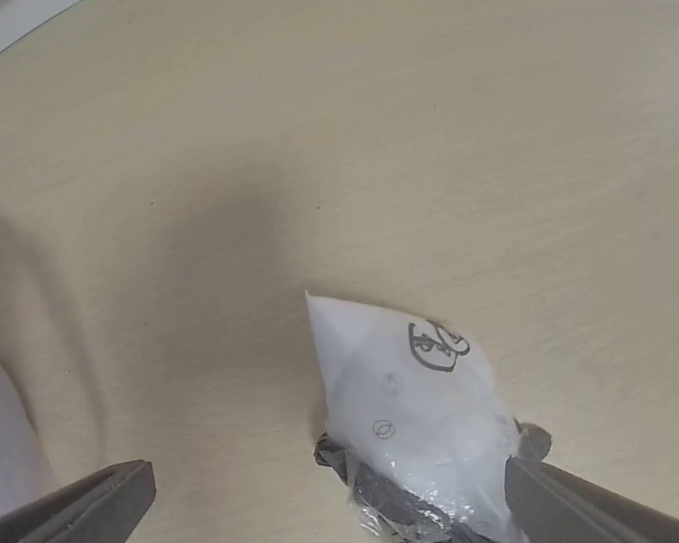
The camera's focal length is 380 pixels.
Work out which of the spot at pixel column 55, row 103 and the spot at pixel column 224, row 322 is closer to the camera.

The spot at pixel column 224, row 322

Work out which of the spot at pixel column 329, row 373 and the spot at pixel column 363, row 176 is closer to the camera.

The spot at pixel column 329, row 373

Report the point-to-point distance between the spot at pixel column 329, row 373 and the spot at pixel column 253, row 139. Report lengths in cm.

18.9cm

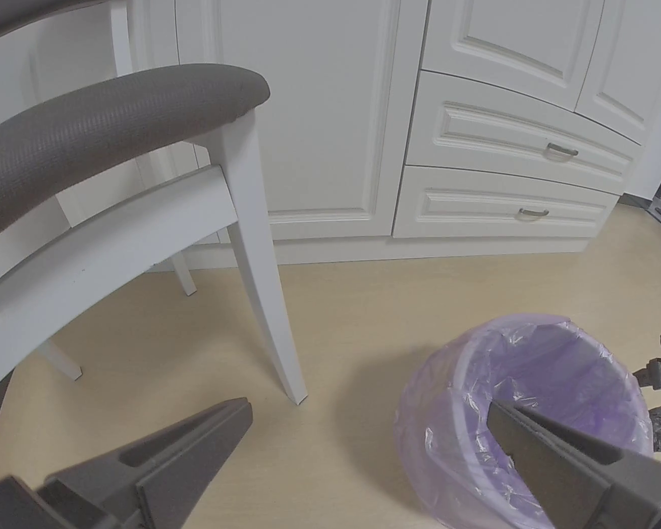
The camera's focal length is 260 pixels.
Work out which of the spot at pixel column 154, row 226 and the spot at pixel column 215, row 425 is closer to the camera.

The spot at pixel column 215, row 425

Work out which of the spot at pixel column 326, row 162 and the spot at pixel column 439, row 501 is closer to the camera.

The spot at pixel column 439, row 501

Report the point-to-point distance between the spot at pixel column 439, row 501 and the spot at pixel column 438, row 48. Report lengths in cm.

61.2cm

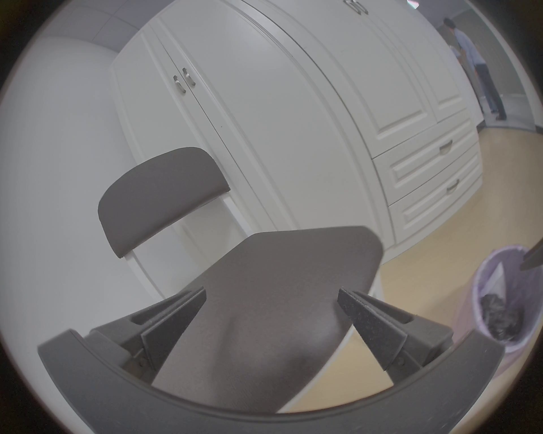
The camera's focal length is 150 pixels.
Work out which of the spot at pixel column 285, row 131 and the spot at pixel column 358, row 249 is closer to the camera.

The spot at pixel column 358, row 249

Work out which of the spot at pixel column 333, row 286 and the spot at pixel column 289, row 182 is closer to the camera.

The spot at pixel column 333, row 286

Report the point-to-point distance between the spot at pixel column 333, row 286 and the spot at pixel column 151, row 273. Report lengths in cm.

78.4cm

